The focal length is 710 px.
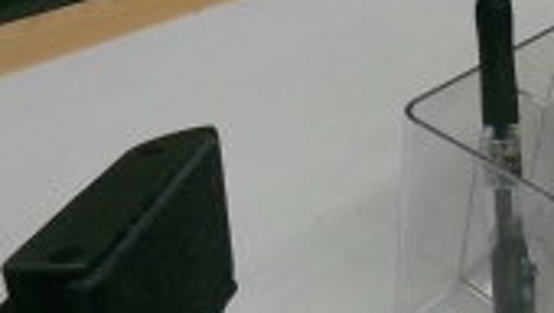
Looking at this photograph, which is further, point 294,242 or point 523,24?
point 523,24

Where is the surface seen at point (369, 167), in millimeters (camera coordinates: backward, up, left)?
(-347, -6, -46)

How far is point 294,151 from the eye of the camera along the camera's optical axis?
0.360 metres

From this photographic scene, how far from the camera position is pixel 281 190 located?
337 millimetres

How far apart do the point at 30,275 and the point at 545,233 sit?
0.442 feet

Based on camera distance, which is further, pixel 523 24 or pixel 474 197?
pixel 523 24

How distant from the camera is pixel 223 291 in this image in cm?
10.8

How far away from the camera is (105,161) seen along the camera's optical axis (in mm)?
362

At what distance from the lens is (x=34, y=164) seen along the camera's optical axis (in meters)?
0.364

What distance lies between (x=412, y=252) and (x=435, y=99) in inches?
1.97

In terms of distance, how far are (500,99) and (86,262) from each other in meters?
0.164

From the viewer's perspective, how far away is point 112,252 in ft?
0.259

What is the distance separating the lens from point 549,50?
24.2 cm

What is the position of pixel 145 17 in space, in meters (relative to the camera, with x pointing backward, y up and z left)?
(-0.522, 0.094, 0.086)

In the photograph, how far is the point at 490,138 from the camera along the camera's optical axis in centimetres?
21.7

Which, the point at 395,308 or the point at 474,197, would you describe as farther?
the point at 395,308

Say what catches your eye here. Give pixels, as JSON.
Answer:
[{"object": "black pen", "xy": [496, 167]}]

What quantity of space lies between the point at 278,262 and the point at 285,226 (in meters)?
0.022
